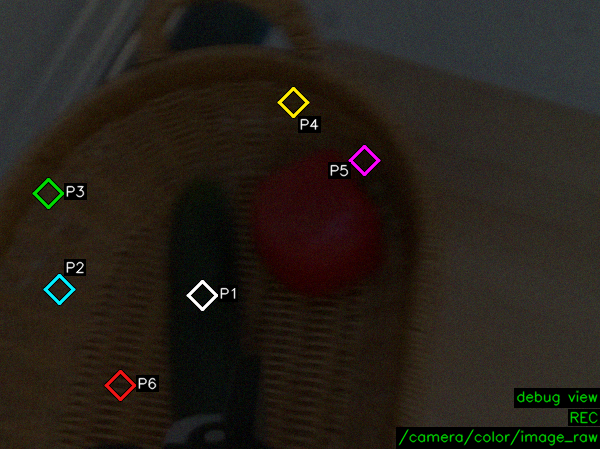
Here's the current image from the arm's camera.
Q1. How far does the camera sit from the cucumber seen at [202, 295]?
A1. 40.8cm

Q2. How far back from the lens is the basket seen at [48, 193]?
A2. 45.6cm

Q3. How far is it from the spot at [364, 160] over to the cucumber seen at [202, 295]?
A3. 11.3cm

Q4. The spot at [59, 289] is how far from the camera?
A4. 45.7cm

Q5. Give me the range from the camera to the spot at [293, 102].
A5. 43.9cm

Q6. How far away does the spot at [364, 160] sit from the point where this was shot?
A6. 41.5cm

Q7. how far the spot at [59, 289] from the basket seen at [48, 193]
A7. 5.8cm

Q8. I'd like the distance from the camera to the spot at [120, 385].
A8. 43.9cm

